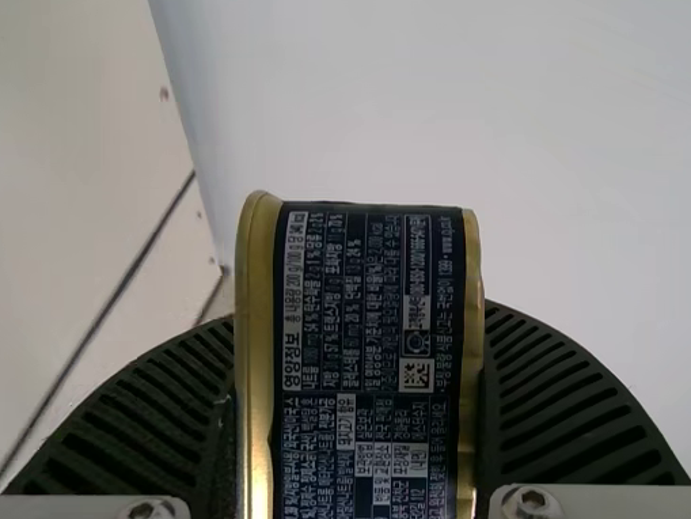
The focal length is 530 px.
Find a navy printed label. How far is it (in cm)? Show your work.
Pixel: (368, 277)
Edge pixels: (275, 407), (457, 410)
Size in pixels = sqrt((457 - 275)**2 + (410 - 407)**2) = 182 px
Physical size ~ 3.4 cm
Depth = focal length * physical size / size in pixels = 530 * 3.4 / 182 = 9.9 cm
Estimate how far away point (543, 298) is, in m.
0.851
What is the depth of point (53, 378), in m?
0.629
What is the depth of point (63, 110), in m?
0.501
